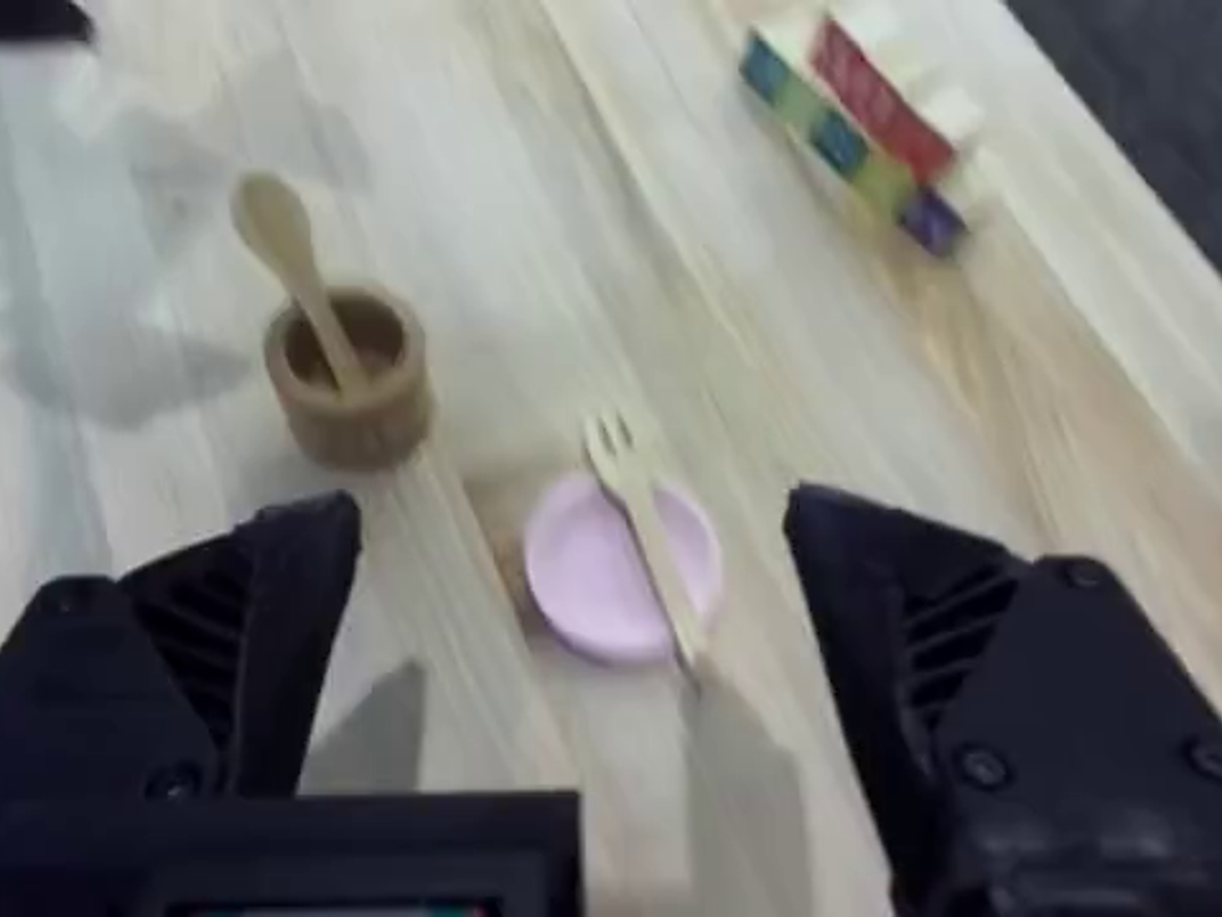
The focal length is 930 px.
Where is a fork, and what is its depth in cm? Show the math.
Position in the image: (619, 462)
Endpoints: (600, 416), (701, 644)
Size in the image = sqrt((701 - 600)**2 + (644 - 416)**2) = 249 px
Real size ~ 10.7 cm
Depth = focal length * real size / size in the image = 930 * 10.7 / 249 = 40.0 cm
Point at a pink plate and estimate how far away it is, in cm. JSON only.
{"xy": [586, 569], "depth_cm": 37.3}
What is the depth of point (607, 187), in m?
0.462
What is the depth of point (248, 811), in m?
0.105
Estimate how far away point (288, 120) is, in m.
0.458
